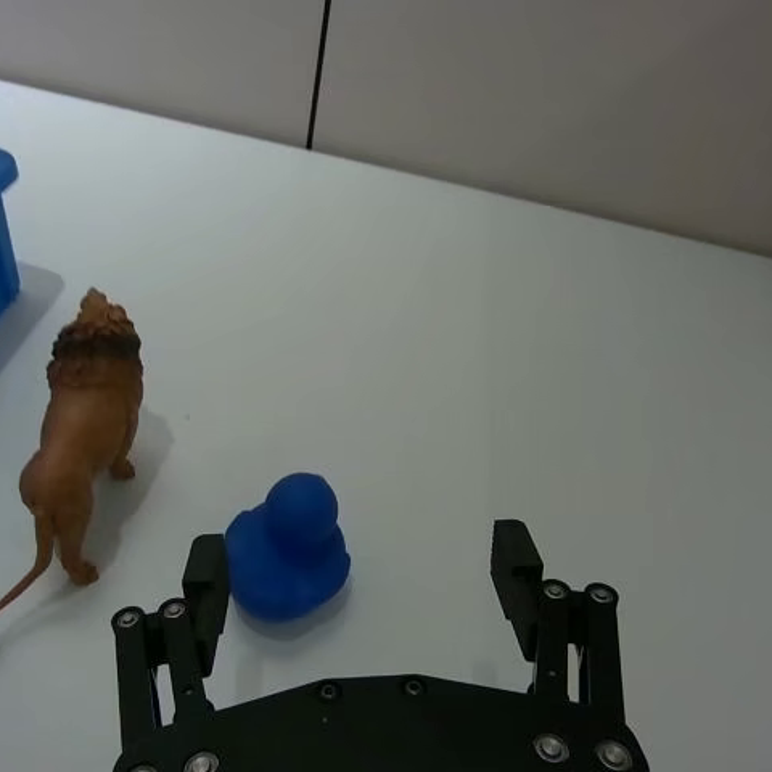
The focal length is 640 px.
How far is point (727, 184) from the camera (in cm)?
47.3
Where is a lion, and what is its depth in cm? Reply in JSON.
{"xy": [95, 370], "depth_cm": 22.8}
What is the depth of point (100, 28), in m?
0.466
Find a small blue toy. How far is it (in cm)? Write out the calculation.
Position in the image: (285, 546)
Edge pixels: (271, 489), (300, 616)
Size in the image = sqrt((300 - 271)**2 + (616 - 489)**2) = 130 px
Real size ~ 4.6 cm
Distance from the camera = focal length * real size / size in the image = 640 * 4.6 / 130 = 22.6 cm
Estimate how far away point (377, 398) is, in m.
0.322
